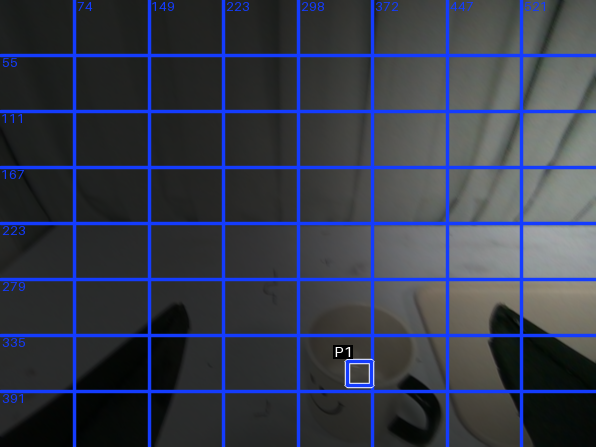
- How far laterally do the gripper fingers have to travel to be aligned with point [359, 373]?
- 5.5 cm to the right.
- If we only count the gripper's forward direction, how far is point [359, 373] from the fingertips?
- 17.9 cm.
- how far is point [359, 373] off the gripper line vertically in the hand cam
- 25.1 cm down.
